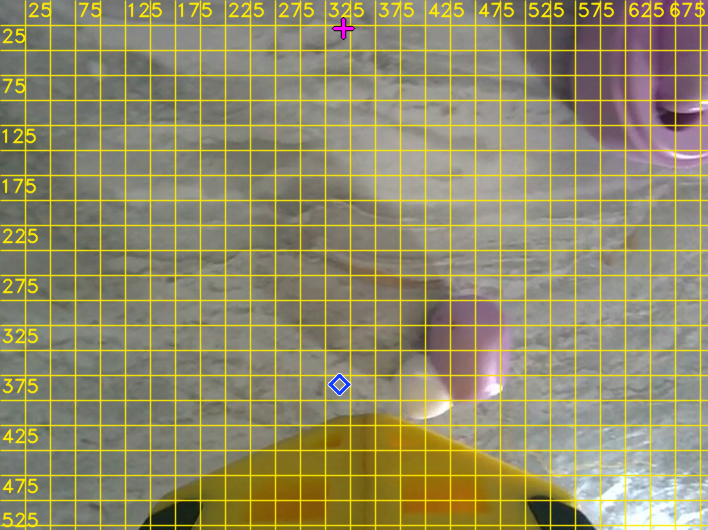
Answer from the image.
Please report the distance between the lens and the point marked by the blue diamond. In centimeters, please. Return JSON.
{"result_cm": 10.5}
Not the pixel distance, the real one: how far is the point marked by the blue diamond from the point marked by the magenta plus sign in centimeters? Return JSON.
{"result_cm": 6.7}
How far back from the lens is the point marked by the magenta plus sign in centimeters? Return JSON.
{"result_cm": 8.8}
